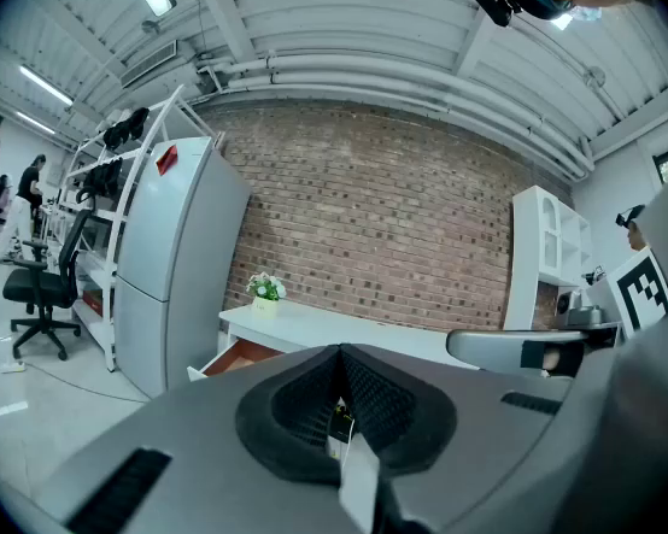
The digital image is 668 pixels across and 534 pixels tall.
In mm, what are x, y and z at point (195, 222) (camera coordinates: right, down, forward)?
(-713, -226, 790)

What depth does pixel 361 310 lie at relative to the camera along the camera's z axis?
1211 millimetres

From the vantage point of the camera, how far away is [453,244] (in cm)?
119.2

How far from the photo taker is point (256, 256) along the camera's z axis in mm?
1257

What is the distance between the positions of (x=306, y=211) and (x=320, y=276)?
1.548 ft

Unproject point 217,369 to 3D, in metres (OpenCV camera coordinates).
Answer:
(-0.460, 0.413, 0.601)

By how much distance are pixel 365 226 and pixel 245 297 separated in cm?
100.8

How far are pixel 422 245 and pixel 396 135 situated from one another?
920mm

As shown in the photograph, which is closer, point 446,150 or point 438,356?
point 438,356

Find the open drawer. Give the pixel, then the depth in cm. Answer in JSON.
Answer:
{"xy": [235, 358], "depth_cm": 72.7}

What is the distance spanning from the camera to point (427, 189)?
1211mm

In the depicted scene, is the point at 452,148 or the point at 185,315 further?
the point at 452,148

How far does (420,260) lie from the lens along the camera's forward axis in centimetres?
120.2

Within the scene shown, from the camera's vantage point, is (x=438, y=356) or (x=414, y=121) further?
(x=414, y=121)

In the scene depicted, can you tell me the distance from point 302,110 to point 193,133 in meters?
0.924

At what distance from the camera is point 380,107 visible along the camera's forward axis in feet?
4.098

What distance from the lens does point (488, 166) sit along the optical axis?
3.901 ft

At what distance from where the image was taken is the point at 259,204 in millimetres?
1269
